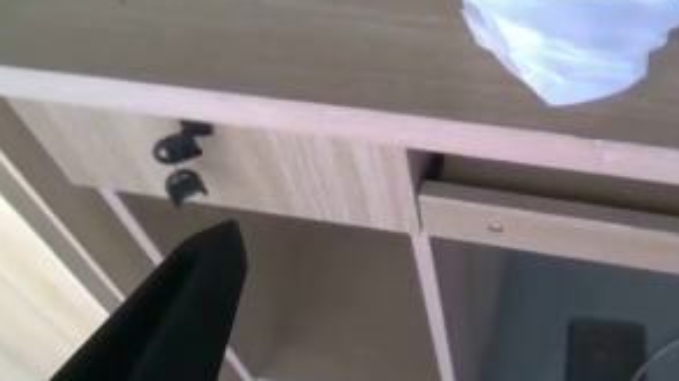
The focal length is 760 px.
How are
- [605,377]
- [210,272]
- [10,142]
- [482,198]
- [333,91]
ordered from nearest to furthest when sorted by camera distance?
[210,272]
[333,91]
[482,198]
[10,142]
[605,377]

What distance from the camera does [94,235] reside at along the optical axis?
2.406 ft

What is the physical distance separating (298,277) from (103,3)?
60.0cm

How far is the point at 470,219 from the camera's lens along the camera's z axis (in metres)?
0.538

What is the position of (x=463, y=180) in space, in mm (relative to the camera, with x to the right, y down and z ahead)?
(90, -7, 539)

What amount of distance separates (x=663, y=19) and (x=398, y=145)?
0.169 m

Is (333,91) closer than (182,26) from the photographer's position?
Yes

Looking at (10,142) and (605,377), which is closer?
(10,142)

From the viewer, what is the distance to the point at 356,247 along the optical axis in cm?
110.0

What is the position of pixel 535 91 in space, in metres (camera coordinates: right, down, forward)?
(0.109, -0.055, 0.415)

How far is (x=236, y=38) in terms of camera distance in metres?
0.507

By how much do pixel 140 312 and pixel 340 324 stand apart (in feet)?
3.086

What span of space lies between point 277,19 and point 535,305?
2.489 feet

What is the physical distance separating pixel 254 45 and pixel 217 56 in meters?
0.024

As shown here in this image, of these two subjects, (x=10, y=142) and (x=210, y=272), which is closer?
(x=210, y=272)

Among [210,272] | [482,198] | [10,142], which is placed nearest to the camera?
[210,272]

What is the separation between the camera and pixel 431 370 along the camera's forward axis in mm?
968

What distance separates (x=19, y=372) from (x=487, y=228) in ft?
2.577

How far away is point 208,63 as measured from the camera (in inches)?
19.51

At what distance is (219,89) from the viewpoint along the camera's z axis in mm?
481

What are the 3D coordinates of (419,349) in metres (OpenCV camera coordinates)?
(0.106, 0.213, 0.988)

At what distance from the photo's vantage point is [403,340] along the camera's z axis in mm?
1001

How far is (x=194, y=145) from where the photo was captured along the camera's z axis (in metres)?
0.534
